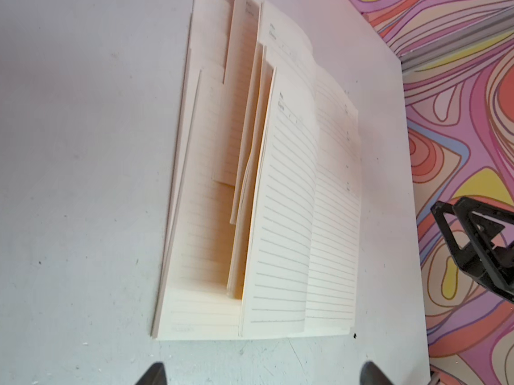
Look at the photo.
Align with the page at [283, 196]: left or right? Right.
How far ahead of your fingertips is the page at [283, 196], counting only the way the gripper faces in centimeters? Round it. 18 centimeters.
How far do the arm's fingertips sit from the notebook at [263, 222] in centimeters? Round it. 15 centimeters.
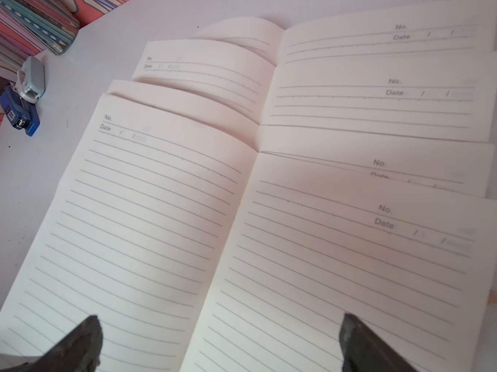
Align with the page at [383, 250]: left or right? Right.
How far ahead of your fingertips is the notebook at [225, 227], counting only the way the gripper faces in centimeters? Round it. 11 centimeters.
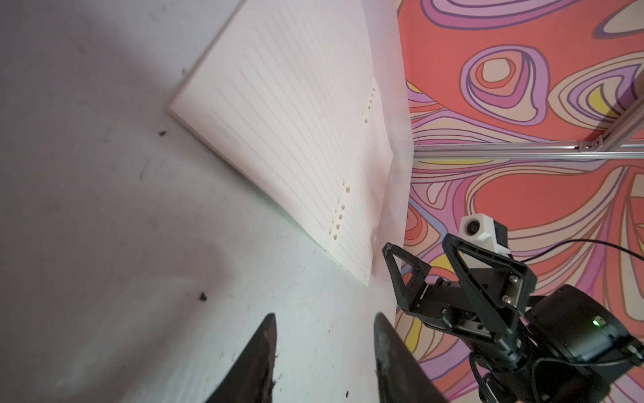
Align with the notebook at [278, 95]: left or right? Left.
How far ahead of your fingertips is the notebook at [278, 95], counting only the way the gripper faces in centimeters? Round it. 7 centimeters.
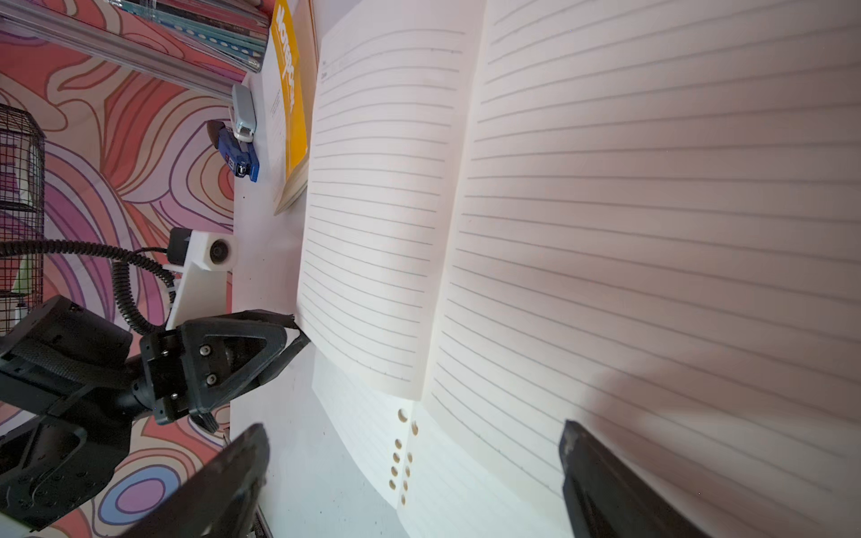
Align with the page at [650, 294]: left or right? Right.
